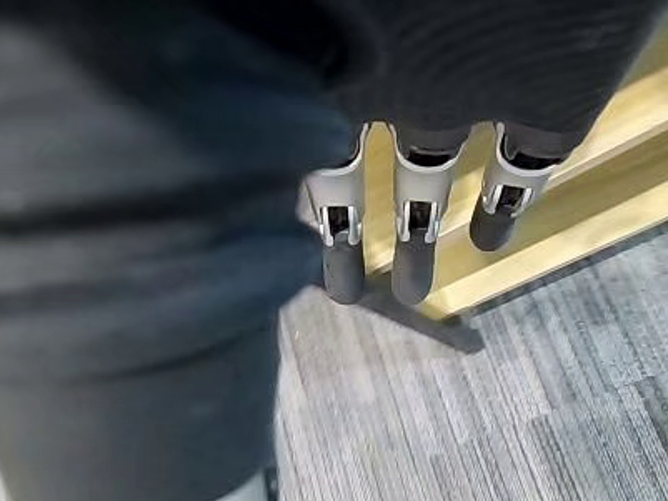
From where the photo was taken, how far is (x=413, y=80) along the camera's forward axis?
0.070m

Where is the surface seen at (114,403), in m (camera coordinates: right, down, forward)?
(-0.022, 0.015, 0.051)

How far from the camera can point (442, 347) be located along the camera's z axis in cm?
62.0

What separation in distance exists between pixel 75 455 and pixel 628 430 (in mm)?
582

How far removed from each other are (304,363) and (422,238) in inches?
23.03

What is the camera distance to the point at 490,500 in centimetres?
54.1

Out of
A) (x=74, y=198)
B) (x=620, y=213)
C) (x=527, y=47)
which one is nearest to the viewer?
(x=74, y=198)

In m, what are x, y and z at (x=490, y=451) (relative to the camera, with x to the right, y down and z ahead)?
(0.185, 0.238, 0.556)

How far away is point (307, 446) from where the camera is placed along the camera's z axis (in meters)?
0.679

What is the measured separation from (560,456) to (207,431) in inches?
22.62

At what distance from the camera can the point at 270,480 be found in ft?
0.206

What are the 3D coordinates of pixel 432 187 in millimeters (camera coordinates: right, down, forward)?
(27, -17, 136)

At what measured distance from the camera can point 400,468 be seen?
23.84 inches

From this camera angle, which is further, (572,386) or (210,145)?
(572,386)

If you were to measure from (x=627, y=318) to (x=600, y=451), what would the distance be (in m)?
0.150

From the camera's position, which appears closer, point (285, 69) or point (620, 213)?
point (285, 69)

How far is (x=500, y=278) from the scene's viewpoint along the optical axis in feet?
1.683

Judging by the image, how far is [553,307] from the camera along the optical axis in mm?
565

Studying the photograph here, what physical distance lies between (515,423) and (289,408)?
0.320 m

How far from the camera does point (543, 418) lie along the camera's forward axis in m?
0.537

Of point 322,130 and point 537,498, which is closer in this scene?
point 322,130

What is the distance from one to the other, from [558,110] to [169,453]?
0.074 m

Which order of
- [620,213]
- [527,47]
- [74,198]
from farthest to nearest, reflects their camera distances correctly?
[620,213], [527,47], [74,198]
